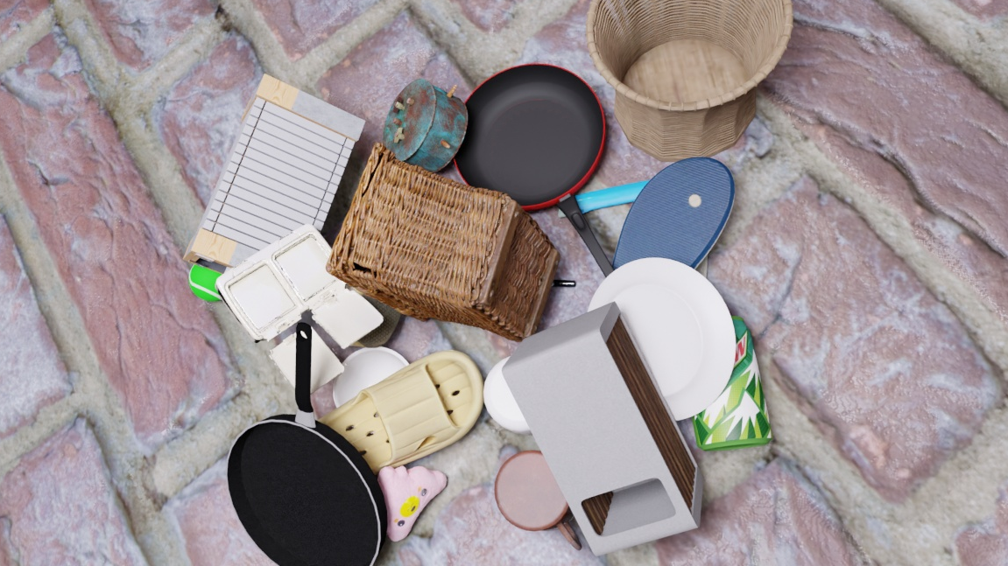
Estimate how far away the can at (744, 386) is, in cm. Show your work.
Edges: (732, 316), (758, 446)
Real size ≈ 15.3 cm
Apparent size = √((758 - 732)² + (446 - 316)²) = 133 px
Focal length ≈ 800 px
Distance = focal length × real size / apparent size = 800 × 15.3 / 133 = 92.0 cm
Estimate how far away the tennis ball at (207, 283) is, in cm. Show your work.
Edges: (205, 266), (205, 301)
Real size ≈ 5.0 cm
Apparent size = 301 - 266 = 35 px
Distance = focal length × real size / apparent size = 800 × 5.0 / 35 = 114.3 cm
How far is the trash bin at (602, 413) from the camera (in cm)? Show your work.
Edges: (553, 326), (661, 538)
Real size ≈ 26.0 cm
Apparent size = √((661 - 553)² + (538 - 326)²) = 238 px
Distance = focal length × real size / apparent size = 800 × 26.0 / 238 = 87.4 cm
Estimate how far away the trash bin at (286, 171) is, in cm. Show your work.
Edges: (306, 92), (232, 267)
Real size ≈ 25.8 cm
Apparent size = √((306 - 232)² + (267 - 92)²) = 190 px
Distance = focal length × real size / apparent size = 800 × 25.8 / 190 = 108.6 cm
